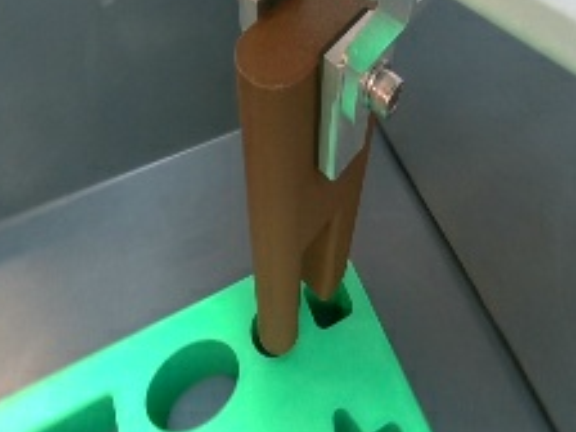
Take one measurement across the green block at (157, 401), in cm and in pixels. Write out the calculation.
True span ≈ 24.2 cm
Edge pixels: (1, 401), (415, 401)
Span in pixels = 415 − 1 = 414 px
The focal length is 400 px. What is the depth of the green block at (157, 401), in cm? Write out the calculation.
Distance = focal length × true span / span in pixels = 400 × 24.2 / 414 = 23.4 cm
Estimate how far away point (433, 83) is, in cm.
35.5
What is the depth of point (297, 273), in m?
0.176
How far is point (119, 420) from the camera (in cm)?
22.8
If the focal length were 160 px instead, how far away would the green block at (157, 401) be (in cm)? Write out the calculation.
Distance = focal length × true span / span in pixels = 160 × 24.2 / 414 = 9.4 cm
